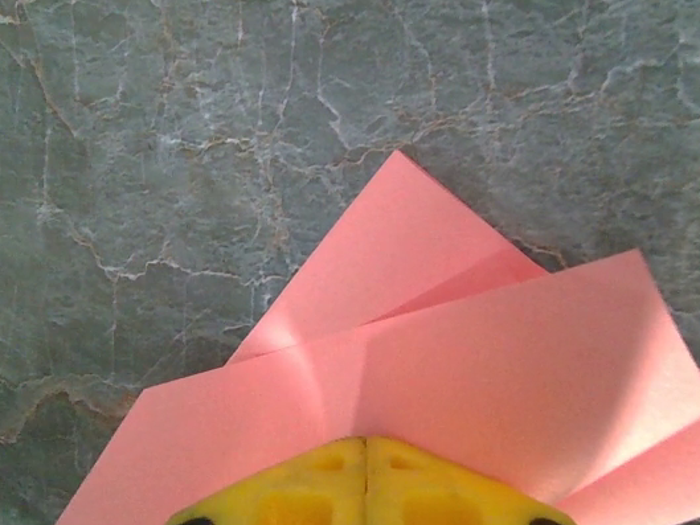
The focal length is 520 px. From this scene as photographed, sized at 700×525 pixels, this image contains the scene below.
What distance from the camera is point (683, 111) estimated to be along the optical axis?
7.5 cm

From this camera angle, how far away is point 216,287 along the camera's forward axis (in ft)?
0.350

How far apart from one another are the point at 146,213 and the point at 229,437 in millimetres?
51

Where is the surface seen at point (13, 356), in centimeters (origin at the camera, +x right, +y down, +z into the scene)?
(-8.3, 2.3, 12.9)

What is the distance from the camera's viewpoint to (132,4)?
0.115 m

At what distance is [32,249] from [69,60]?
0.045 metres

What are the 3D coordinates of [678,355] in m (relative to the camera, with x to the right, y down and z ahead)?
(0.041, 0.011, 0.062)

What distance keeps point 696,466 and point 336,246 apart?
65mm

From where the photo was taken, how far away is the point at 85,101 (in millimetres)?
120

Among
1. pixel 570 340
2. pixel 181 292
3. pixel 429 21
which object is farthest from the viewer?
pixel 181 292

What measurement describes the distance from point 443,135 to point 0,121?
4.37 inches

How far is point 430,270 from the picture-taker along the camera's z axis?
0.284 ft

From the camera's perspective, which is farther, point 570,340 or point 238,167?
point 238,167

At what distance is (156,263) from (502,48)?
81 mm

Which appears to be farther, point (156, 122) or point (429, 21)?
point (156, 122)

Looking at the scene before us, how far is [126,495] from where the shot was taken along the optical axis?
9.5 cm

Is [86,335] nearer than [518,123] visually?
No

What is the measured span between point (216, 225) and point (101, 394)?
4.9 centimetres

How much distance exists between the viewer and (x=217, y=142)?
0.349 feet

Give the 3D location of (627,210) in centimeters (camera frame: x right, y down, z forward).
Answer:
(4.3, -0.8, 7.8)

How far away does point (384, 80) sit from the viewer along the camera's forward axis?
0.305ft

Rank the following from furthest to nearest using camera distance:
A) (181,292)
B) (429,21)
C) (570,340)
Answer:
(181,292)
(429,21)
(570,340)

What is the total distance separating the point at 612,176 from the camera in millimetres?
79
